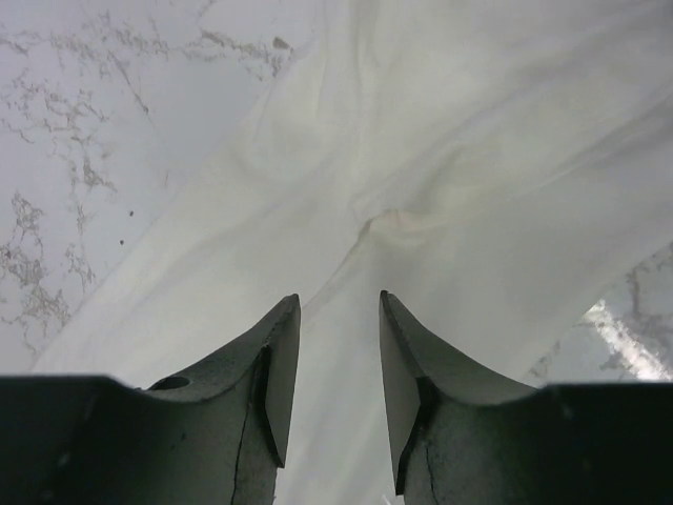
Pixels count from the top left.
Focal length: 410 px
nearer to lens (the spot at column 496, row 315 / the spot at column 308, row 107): The spot at column 496, row 315.
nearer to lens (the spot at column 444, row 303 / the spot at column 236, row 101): The spot at column 444, row 303.
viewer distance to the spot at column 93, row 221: 0.324m.
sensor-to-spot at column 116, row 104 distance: 0.334m.
